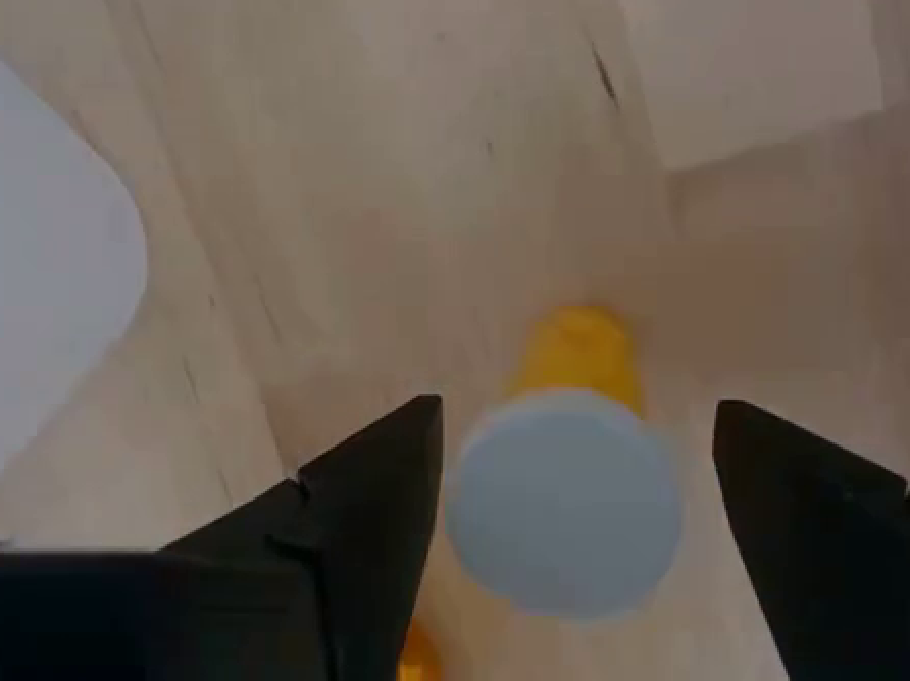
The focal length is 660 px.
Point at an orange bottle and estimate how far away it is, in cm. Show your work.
Position in the image: (560, 482)
Edge pixels: (489, 414), (680, 531)
Size in pixels = √((680 - 489)² + (531 - 414)²) = 224 px
Real size ≈ 2.7 cm
Distance from the camera = focal length × real size / size in pixels = 660 × 2.7 / 224 = 8.0 cm
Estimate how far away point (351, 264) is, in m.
0.133
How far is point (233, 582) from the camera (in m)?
0.045
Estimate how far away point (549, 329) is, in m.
0.125
